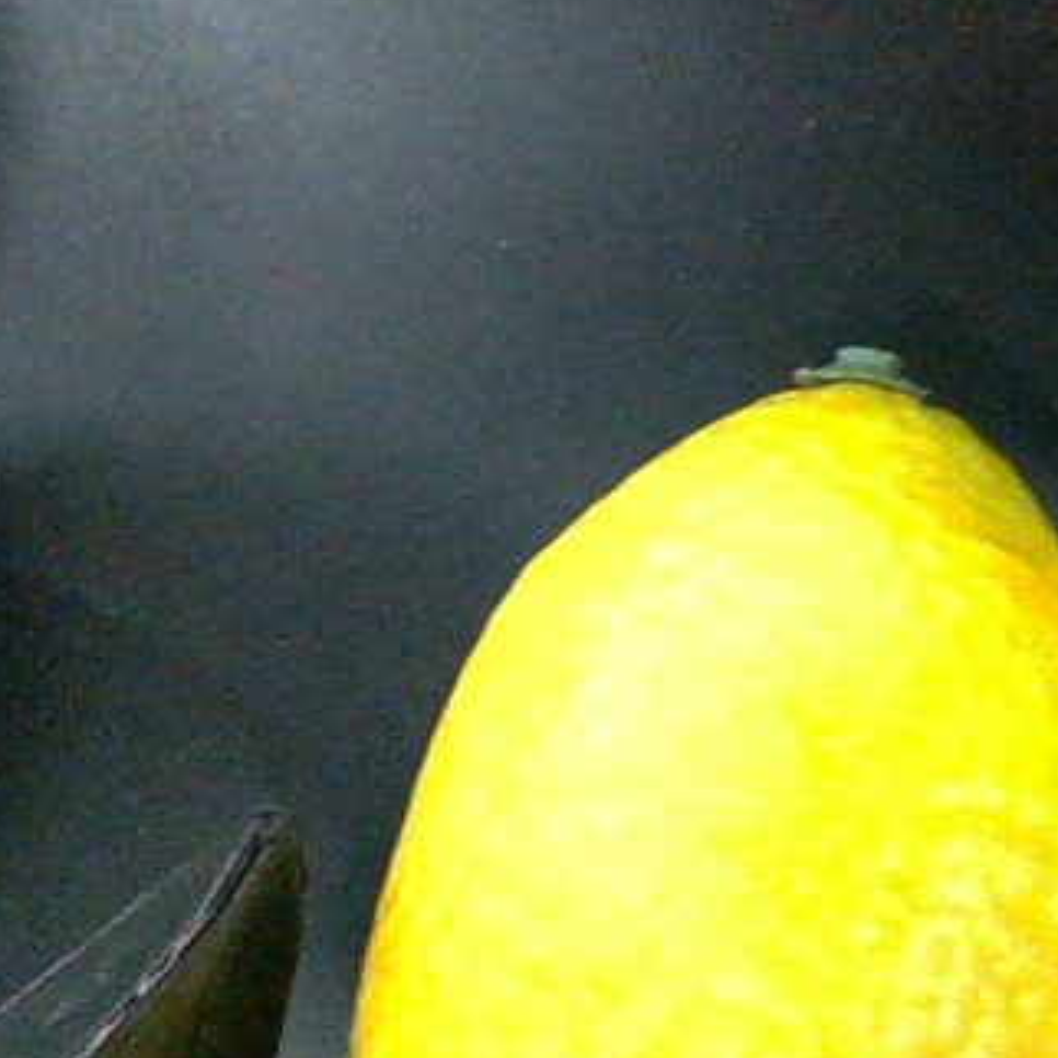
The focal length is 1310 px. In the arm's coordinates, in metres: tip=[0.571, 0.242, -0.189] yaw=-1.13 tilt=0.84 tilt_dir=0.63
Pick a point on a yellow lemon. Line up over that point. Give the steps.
Yellow lemon: pixel (783, 882)
Spot straight below the gripper: (817, 862)
Error right in the picture ≈ 0.002 m
Error up in the picture ≈ -0.003 m
Picture right, in the arm's axes = (cos(yaw), sin(yaw)) = (cos(-1.13), sin(-1.13)) = (0.427, -0.904)
Picture up, in the arm's axes = (-sin(yaw), cos(yaw)) = (0.904, 0.427)
Move = error right × picture right + error up × picture up = 0.002 × (0.427, -0.904) + (-0.003) × (0.904, 0.427) = (-0.002, -0.003) m
Goal = tip + move = (0.571, 0.242) + (-0.002, -0.003) = (0.569, 0.239) m
Distance to move = √((-0.002)² + (-0.003)²) = 0.004 m
Already lined up (within 0.02 m)? 0.004 < 0.02, so yes
